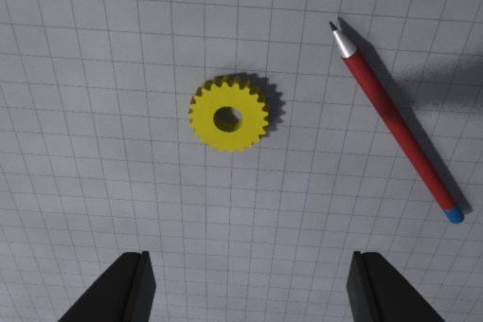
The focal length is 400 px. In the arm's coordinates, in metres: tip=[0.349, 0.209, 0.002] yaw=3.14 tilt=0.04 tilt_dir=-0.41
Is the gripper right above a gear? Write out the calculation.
Gear: at (233, 98)
Spot straight below the gripper: (256, 126)
Offset right in the image ≈ -0.011 m
Offset up in the image ≈ 0.016 m
Image right, in the arm's axes = (cos(yaw), sin(yaw)) = (cos(3.14), sin(3.14)) = (-1.000, 0.002)
Image up, in the arm's axes = (-sin(yaw), cos(yaw)) = (-0.002, -1.000)
Move = offset right · image right + offset up · image up = -0.011 · (-1.000, 0.002) + 0.016 · (-0.002, -1.000) = (0.011, -0.016) m
New position = tip + move = (0.349, 0.209) + (0.011, -0.016) = (0.360, 0.193) m
Length of the move = √(0.011² + (-0.016)²) = 0.019 m
Lined up (within 0.02 m)? 0.019 < 0.02, so yes
